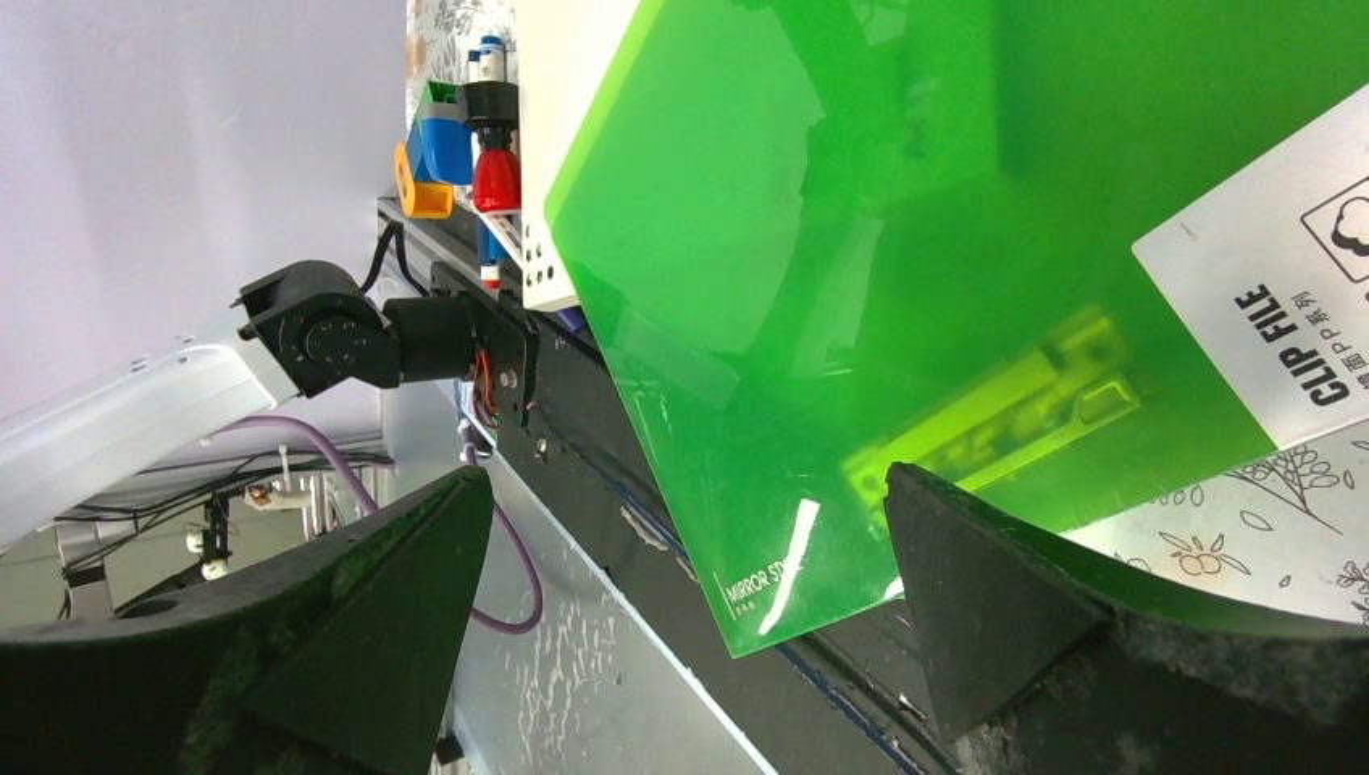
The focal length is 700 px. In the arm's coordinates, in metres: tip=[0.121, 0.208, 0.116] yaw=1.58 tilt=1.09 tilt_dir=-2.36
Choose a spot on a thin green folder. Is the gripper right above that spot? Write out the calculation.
Thin green folder: at (867, 181)
Going straight down, the gripper lands at: (953, 419)
Gap right in the image: about -0.033 m
Gap up in the image: about 0.070 m
Image right, in the arm's axes = (cos(yaw), sin(yaw)) = (cos(1.58), sin(1.58)) = (-0.009, 1.000)
Image up, in the arm's axes = (-sin(yaw), cos(yaw)) = (-1.000, -0.009)
Move = gap right * image right + gap up * image up = -0.033 * (-0.009, 1.000) + 0.070 * (-1.000, -0.009) = (-0.070, -0.034) m
Target = tip + move = (0.121, 0.208) + (-0.070, -0.034) = (0.051, 0.174) m
Length of the move = sqrt((-0.070)^2 + (-0.034)^2) = 0.078 m
Lined up (within 0.02 m)? 0.078 >= 0.02, so no
